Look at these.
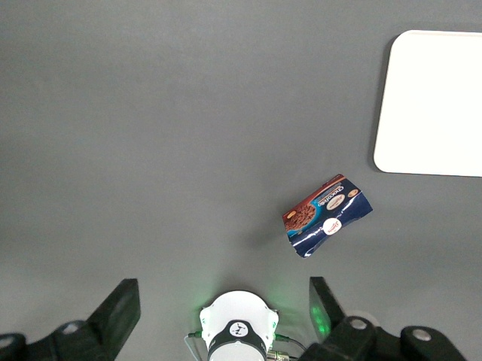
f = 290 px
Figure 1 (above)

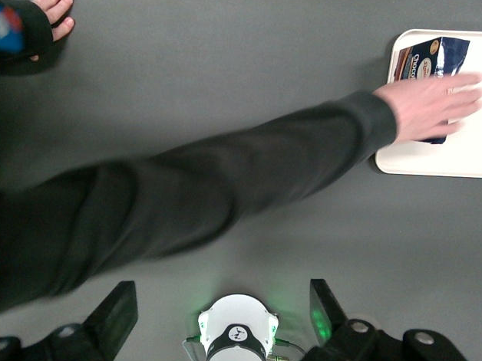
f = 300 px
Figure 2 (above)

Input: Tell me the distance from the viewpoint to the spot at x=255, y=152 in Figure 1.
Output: 0.588 m
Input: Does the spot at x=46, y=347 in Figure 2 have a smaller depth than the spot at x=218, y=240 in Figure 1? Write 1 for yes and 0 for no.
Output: 1
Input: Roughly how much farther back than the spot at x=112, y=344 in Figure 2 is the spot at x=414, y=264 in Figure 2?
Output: 0.469 m
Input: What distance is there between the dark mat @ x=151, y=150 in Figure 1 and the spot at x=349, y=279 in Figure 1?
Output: 0.529 m
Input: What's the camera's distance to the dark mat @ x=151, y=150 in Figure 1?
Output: 0.588 m
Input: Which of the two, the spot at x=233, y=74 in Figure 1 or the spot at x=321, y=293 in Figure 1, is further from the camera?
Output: the spot at x=233, y=74 in Figure 1
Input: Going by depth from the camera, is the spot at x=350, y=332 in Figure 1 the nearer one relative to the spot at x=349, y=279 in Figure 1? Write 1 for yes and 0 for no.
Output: 1
